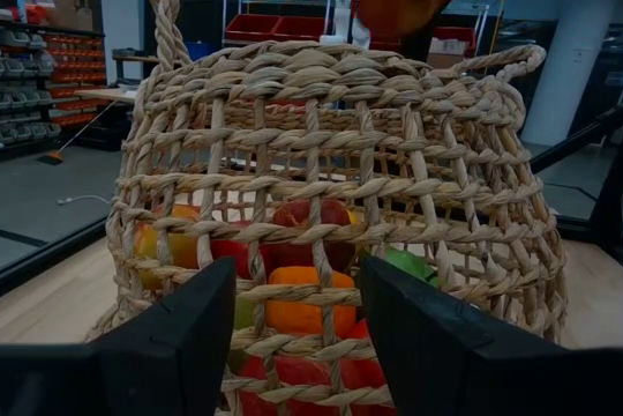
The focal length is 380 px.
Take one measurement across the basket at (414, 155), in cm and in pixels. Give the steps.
Real size ≈ 23.3 cm
Opposite edges: (115, 197), (561, 251)
Size in the image = √((561 − 115)² + (251 − 197)²) = 449 px
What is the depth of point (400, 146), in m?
0.15
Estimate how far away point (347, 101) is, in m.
0.16
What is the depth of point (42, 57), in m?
3.96
